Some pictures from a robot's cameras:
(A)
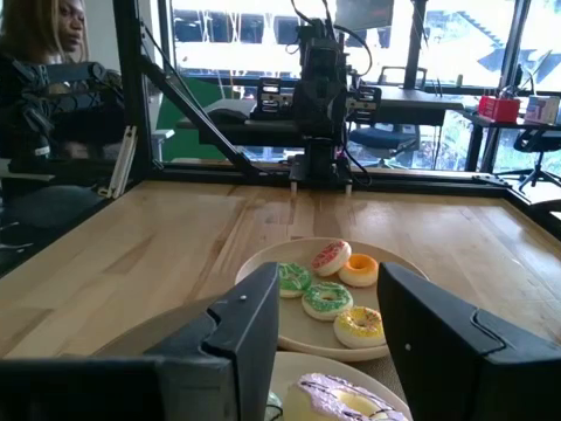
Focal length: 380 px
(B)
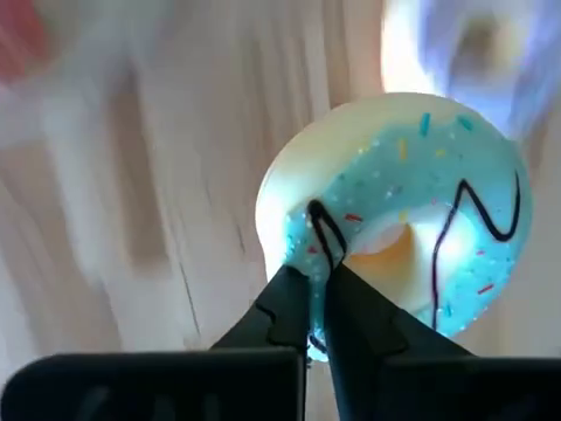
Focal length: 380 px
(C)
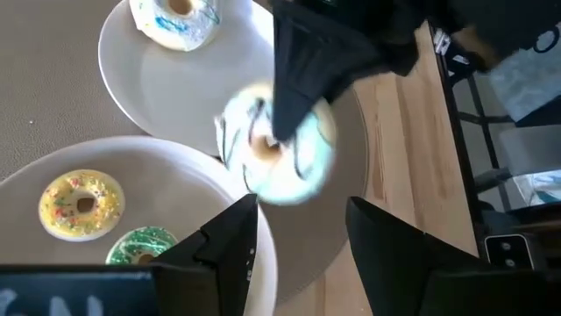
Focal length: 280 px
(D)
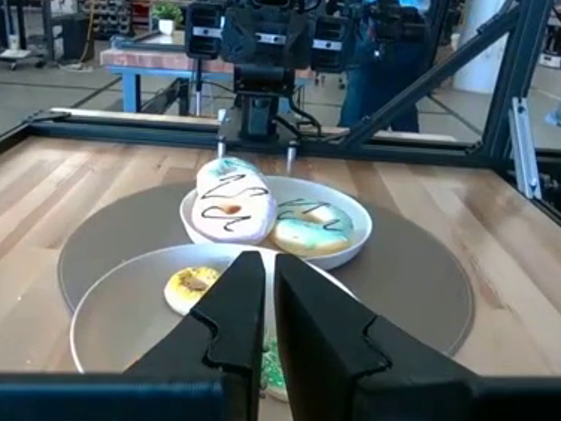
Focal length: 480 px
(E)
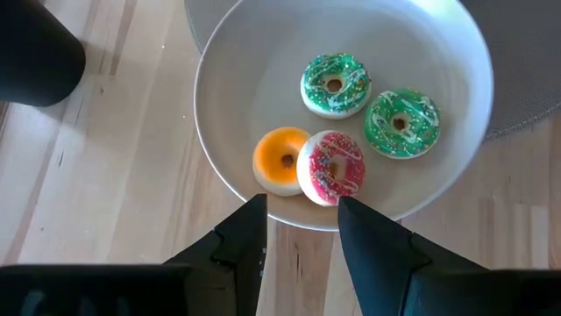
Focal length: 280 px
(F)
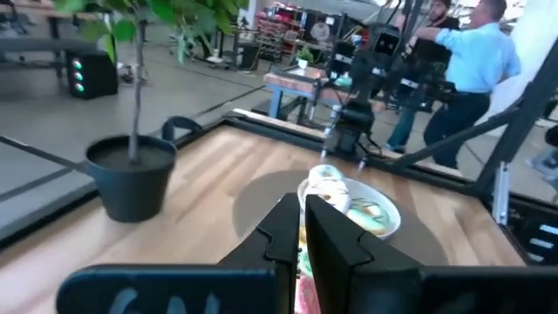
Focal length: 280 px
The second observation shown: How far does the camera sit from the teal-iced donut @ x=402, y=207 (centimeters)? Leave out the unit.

9.3

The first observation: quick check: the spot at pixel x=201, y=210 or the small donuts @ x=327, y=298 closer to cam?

small donuts @ x=327, y=298

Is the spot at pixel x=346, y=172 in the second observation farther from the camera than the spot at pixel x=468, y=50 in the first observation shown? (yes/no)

No.

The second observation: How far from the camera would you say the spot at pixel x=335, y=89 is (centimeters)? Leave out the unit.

18.0

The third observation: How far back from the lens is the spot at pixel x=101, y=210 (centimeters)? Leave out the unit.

19.2

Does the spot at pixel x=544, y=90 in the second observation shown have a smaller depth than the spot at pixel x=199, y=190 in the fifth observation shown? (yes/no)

Yes.

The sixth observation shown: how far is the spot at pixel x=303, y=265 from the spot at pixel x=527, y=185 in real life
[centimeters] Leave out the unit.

351.7

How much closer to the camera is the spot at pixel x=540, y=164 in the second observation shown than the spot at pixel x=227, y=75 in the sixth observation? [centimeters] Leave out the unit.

484.6

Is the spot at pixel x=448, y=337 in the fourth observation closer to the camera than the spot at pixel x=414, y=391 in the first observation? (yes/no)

No.

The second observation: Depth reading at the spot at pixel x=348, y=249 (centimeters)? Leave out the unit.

9.3

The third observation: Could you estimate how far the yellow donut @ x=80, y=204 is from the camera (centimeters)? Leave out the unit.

19.0

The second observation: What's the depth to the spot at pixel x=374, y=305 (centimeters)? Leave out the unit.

7.5

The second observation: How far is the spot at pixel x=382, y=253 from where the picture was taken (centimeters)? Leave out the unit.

11.7

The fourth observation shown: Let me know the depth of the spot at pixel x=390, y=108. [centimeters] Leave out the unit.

78.1

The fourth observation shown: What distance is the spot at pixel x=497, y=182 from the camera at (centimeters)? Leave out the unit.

73.8

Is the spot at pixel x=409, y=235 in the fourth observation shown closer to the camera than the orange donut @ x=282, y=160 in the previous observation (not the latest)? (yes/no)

No.

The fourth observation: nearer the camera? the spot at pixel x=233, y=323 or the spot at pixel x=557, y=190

spot at pixel x=233, y=323

